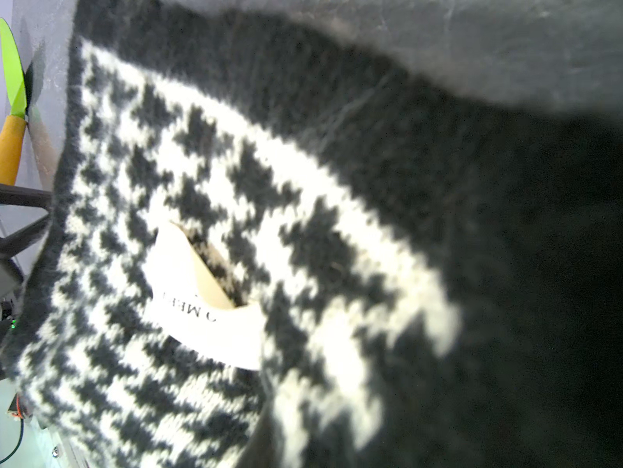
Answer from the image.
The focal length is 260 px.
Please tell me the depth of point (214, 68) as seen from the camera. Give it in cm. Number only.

9.0

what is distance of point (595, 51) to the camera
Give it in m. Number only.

0.067

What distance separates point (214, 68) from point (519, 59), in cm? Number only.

9.4

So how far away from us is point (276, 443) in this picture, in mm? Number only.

70

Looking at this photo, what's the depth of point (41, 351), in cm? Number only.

15.8

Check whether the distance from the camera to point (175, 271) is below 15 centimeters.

yep

